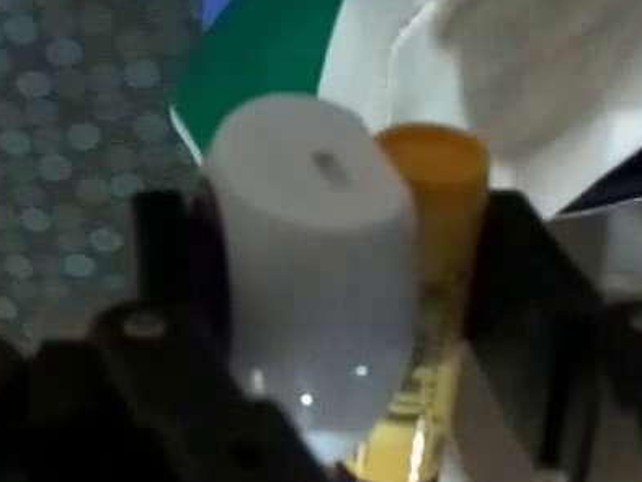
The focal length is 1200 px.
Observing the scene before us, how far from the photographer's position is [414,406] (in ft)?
0.569

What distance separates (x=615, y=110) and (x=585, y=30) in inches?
0.70

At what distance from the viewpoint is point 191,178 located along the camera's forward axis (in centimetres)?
51.6

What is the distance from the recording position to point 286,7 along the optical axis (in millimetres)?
392

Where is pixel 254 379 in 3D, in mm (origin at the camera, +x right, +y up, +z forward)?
(-9, -18, 160)

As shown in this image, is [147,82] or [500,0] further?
[147,82]

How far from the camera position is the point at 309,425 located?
0.164 m

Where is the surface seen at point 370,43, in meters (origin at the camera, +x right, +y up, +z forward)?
(0.011, 0.048, 0.291)

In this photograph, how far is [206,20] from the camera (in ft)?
1.531

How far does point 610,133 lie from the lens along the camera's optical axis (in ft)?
0.833

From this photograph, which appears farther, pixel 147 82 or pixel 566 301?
pixel 147 82

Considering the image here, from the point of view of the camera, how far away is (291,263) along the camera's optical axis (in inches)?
5.97

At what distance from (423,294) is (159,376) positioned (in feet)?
0.187

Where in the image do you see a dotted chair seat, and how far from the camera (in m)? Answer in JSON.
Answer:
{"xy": [30, 40], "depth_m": 0.473}

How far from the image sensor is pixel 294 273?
0.499 ft

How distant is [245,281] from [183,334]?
29 millimetres

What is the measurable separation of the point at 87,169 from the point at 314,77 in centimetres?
17.5
